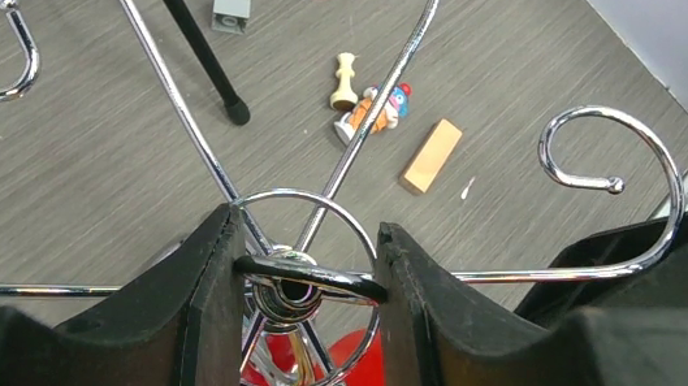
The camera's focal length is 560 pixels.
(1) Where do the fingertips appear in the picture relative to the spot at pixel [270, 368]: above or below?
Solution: above
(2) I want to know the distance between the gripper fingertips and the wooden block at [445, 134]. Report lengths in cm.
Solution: 40.5 cm
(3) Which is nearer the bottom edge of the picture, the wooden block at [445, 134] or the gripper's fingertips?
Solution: the gripper's fingertips
